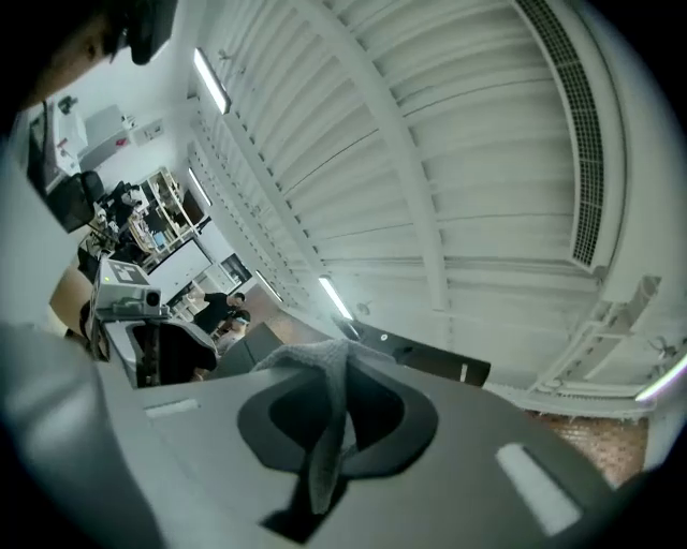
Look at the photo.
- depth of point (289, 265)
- Roughly 11.5 feet
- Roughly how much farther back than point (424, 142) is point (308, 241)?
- Roughly 5.1 feet
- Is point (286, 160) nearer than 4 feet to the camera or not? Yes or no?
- No
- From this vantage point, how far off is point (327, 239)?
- Roughly 6.7 feet
